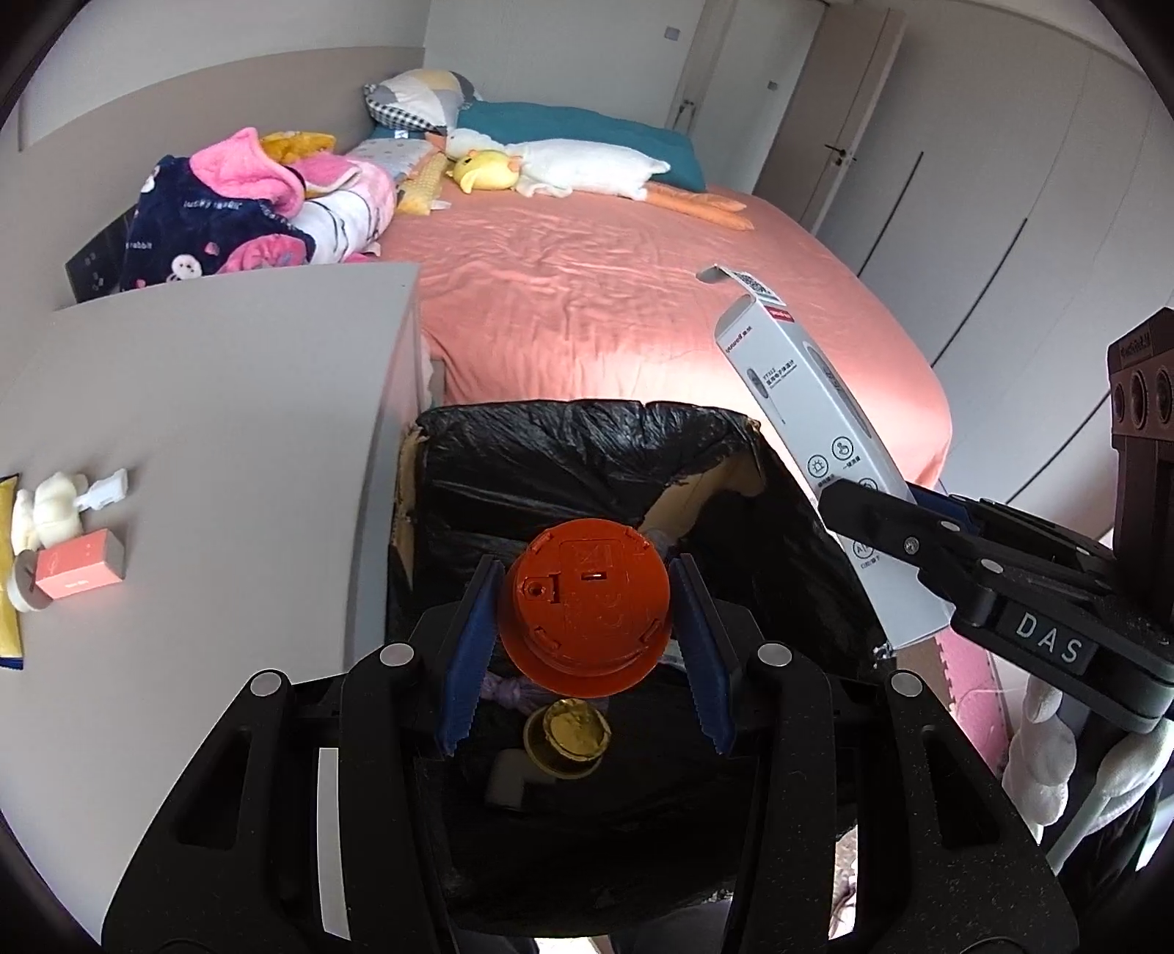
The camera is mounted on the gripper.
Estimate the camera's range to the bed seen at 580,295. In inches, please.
34.7 in

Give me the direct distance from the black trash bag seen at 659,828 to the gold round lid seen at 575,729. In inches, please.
5.5 in

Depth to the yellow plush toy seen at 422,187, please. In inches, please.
40.4 in

